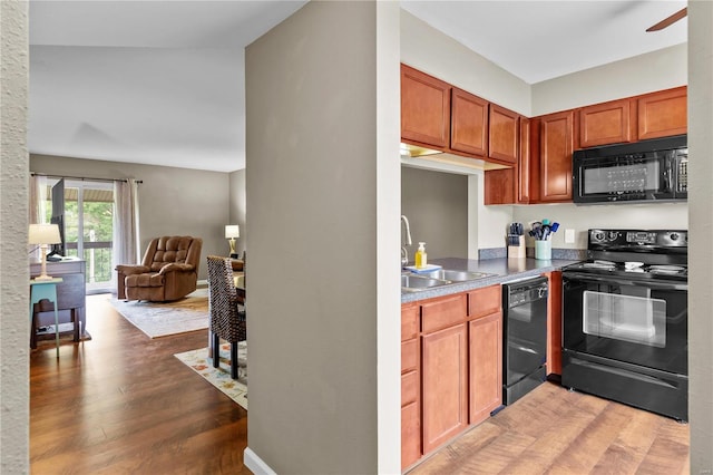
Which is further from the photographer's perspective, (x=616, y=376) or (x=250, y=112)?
(x=616, y=376)

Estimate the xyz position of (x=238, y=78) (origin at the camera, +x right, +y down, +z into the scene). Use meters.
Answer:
(-0.97, -1.32, 3.26)

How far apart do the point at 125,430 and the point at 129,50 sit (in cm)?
248

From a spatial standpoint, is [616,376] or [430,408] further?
[616,376]

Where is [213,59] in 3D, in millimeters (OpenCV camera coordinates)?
(-1036, -1286, 2846)

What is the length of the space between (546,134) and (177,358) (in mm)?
3895

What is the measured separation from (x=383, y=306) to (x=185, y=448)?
1.65m

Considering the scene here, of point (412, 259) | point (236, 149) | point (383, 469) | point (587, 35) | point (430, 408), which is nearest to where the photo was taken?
point (383, 469)

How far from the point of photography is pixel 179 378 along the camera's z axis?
3.27 m

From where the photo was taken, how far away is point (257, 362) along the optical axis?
6.84 ft

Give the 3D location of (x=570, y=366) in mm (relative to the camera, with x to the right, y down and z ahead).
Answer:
(1569, 942, 2877)

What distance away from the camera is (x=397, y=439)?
1.53 m

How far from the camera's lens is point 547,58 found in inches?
115

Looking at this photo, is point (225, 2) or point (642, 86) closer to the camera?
point (225, 2)

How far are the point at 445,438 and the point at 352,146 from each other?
5.23 feet

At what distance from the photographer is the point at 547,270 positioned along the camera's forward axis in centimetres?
292

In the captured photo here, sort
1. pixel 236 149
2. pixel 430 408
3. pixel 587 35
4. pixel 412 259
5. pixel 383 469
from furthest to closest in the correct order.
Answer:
pixel 236 149, pixel 412 259, pixel 587 35, pixel 430 408, pixel 383 469

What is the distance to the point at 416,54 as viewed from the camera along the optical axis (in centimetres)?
233

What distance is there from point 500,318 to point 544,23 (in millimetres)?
1832

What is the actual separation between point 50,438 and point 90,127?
374cm

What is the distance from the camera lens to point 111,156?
669 cm

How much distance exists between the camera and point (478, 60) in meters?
2.83

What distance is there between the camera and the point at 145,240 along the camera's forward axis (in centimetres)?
749
